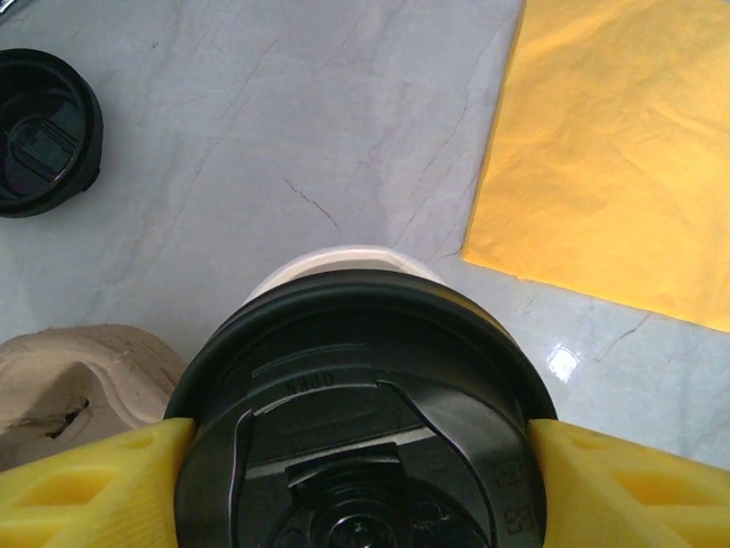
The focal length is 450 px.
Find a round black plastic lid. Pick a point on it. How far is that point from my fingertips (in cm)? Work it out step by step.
Where the fingertips would meet: pixel (362, 445), depth: about 9.3 cm
Round black plastic lid: pixel (51, 128), depth: about 24.8 cm
Forward = object depth - fingertip depth = 24.8 - 9.3 = 15.5 cm
Right of the fingertips: about -17.3 cm
Down from the fingertips: about -11.8 cm
Straight-line distance = sqrt(forward^2 + right^2 + down^2) = sqrt(15.5^2 + (-17.3)^2 + (-11.8)^2) = 26.1 cm
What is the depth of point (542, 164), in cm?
26.4
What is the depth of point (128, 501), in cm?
6.5
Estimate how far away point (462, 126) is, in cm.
26.7
